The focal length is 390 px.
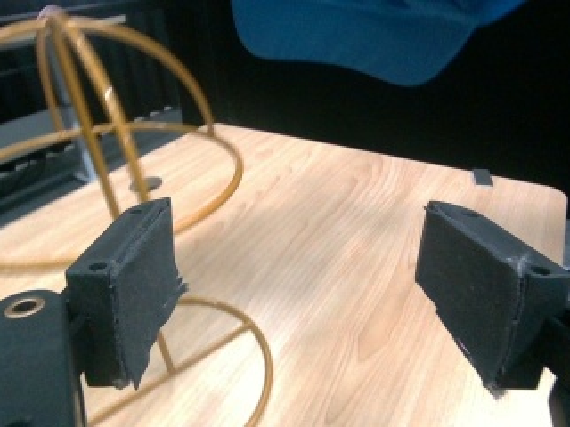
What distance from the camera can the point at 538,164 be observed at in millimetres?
1179

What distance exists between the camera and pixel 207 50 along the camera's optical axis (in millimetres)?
1518

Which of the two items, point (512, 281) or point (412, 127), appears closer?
point (512, 281)

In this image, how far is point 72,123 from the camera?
167.6cm

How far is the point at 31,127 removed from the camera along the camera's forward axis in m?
1.589

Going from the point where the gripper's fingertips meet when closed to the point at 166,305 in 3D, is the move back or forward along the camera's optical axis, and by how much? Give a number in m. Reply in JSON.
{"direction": "back", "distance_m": 0.021}

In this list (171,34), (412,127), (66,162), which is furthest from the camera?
(66,162)

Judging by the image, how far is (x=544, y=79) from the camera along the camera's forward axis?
1068mm

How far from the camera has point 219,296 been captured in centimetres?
37.3

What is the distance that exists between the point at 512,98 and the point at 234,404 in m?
1.184

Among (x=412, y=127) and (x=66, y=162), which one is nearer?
(x=412, y=127)

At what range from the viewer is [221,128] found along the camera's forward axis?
0.751 m

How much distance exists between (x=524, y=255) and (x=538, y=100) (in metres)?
1.254

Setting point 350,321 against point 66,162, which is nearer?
point 350,321

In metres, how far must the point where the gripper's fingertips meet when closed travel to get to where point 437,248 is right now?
0.039

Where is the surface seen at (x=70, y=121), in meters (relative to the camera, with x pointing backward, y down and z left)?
(-1.673, -0.412, 0.964)

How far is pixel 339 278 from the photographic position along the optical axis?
0.389 meters

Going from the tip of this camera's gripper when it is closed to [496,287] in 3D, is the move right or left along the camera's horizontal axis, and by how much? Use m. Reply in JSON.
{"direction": "right", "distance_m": 0.037}

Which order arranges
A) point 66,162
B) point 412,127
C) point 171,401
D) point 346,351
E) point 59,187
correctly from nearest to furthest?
point 171,401 → point 346,351 → point 412,127 → point 59,187 → point 66,162

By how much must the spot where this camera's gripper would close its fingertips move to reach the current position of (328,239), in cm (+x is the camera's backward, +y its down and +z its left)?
(-33.0, 2.2, -4.6)

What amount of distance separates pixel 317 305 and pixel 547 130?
1.085 m

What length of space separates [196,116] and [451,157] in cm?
103.3

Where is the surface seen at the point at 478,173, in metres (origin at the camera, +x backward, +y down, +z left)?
(-0.559, -0.056, -0.271)

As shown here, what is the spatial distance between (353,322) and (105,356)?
0.294m

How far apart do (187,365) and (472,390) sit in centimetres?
21.5

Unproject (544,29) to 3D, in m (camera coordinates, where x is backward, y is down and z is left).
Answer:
(-1.017, -0.469, -0.656)

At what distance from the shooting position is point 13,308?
0.064 metres
